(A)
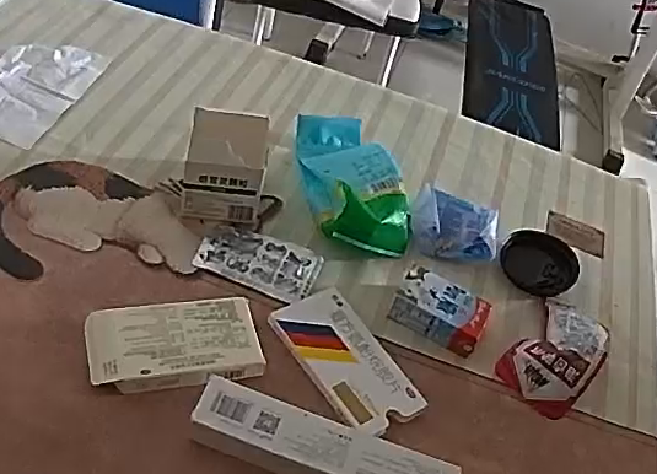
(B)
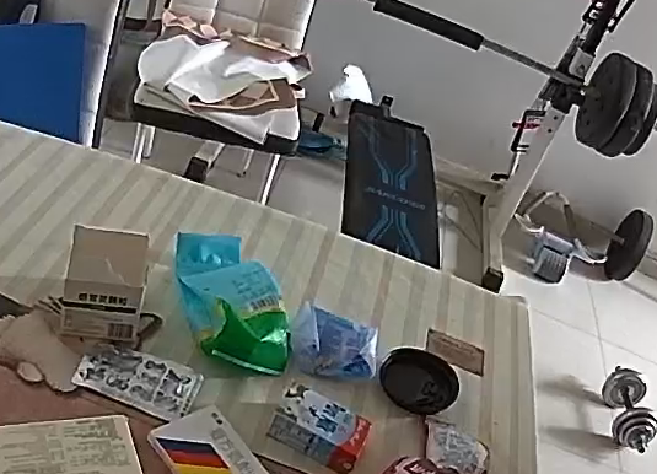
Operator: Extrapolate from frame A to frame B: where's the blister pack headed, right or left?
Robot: left
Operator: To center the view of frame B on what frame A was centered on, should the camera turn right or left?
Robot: left
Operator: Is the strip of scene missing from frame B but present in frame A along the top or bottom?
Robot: bottom
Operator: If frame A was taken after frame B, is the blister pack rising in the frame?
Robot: yes
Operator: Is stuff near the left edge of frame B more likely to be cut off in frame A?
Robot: no
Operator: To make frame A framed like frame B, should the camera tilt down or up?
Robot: up
